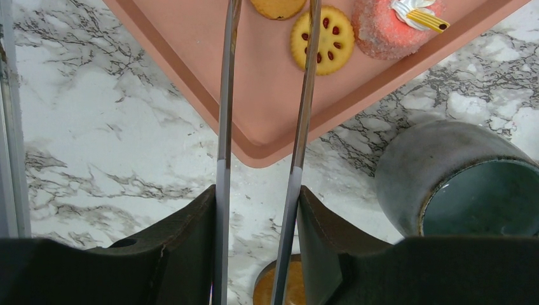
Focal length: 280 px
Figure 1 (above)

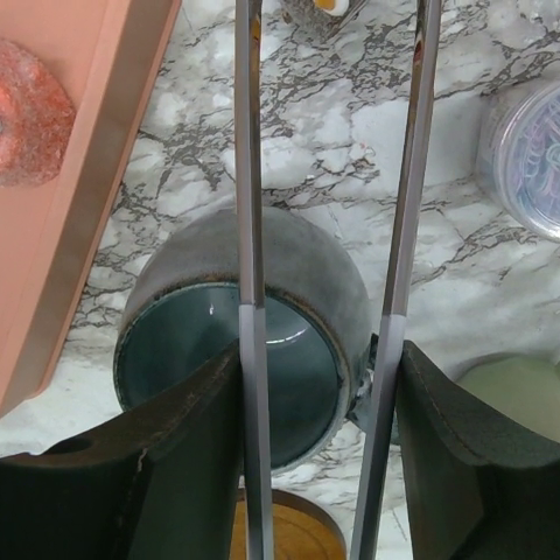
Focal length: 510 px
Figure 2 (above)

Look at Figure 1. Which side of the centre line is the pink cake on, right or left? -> right
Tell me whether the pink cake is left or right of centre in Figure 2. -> left
